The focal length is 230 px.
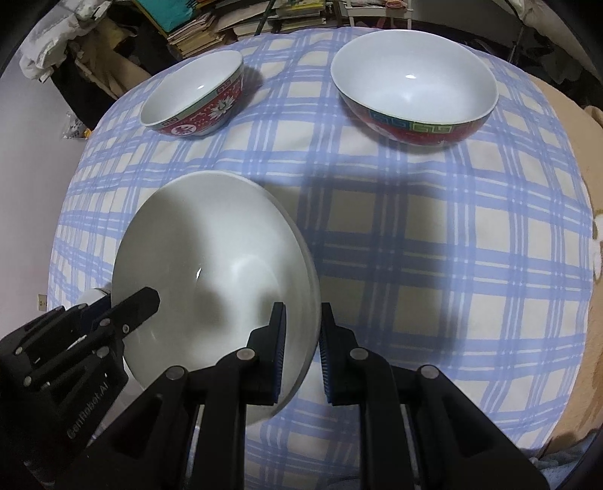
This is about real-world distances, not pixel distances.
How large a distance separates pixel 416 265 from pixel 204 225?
14.0 centimetres

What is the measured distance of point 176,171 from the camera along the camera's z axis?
0.631 feet

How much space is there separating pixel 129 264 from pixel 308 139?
0.513ft

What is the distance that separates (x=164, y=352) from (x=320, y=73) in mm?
262

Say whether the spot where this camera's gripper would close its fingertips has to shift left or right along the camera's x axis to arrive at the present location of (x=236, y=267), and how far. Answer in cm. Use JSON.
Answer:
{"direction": "left", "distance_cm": 4.5}

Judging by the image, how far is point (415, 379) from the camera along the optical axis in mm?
65

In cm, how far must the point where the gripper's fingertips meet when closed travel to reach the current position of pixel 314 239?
4.9

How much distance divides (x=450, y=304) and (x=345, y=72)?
167 mm

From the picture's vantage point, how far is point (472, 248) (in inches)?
4.65

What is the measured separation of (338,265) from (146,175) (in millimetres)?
215

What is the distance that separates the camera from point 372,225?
0.141 metres

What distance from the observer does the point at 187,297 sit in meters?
0.154

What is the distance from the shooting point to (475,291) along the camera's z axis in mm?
113

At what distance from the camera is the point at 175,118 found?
14.3cm

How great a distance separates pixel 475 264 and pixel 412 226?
0.049 meters

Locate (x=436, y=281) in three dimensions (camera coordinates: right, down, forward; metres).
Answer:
(0.082, 0.019, 0.123)

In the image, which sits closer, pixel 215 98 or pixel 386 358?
pixel 386 358

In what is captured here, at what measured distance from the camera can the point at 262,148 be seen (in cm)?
16.8

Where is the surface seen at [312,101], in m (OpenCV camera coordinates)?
(0.010, -0.124, 0.166)

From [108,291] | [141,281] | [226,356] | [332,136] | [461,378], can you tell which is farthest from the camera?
[108,291]

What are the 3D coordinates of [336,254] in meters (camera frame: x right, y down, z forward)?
(0.023, 0.003, 0.145)

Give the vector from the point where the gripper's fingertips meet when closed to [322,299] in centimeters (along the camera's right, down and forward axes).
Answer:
(1.3, -0.6, 1.4)

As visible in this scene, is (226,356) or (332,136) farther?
(332,136)

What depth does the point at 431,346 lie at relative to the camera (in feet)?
0.383

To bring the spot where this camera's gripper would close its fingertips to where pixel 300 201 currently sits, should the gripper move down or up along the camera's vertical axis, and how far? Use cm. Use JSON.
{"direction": "up", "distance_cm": 7.0}

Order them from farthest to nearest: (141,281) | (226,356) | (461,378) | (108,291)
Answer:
(108,291) → (141,281) → (461,378) → (226,356)

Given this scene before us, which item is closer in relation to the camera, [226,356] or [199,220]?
[226,356]
